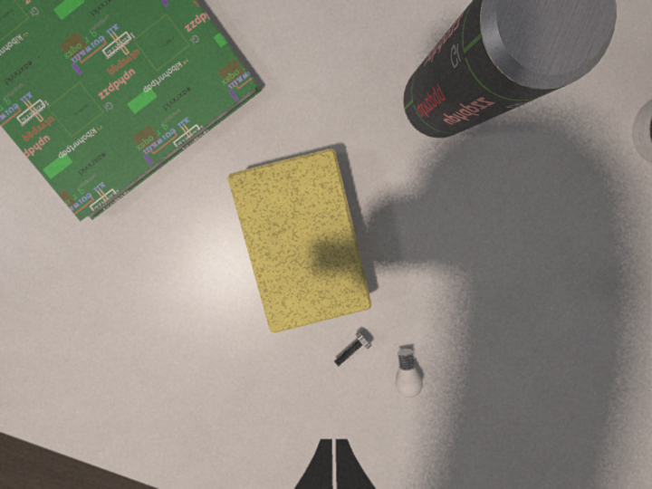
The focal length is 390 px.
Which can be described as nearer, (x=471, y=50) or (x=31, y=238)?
(x=471, y=50)

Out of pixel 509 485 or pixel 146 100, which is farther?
pixel 509 485

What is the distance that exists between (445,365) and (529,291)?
86 mm

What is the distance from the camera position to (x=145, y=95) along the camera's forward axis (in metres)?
0.254

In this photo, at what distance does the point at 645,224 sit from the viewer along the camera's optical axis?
293mm

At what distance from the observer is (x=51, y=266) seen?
28.0 cm

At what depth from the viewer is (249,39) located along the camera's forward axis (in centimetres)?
26.7

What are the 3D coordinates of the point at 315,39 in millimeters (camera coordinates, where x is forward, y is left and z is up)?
(268, 7, 143)

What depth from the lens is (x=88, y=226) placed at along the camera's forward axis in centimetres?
27.8

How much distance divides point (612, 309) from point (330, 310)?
225 millimetres

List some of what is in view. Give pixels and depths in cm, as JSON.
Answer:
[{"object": "bulb", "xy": [407, 375], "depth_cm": 28.3}, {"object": "bolt", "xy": [353, 348], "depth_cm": 28.7}, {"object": "sponge", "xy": [301, 240], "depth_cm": 25.1}, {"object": "book", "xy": [112, 90], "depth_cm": 25.3}, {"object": "can", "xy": [505, 60], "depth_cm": 14.6}]

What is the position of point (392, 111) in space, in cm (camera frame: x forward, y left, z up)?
(27.6, -4.8, 9.5)

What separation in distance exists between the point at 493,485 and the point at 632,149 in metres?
0.284

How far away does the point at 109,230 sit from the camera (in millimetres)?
279

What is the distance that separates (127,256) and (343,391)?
0.192 meters

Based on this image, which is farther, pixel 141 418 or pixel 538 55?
pixel 141 418

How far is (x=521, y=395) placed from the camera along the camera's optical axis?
12.05 inches

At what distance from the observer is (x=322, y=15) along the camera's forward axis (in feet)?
0.875
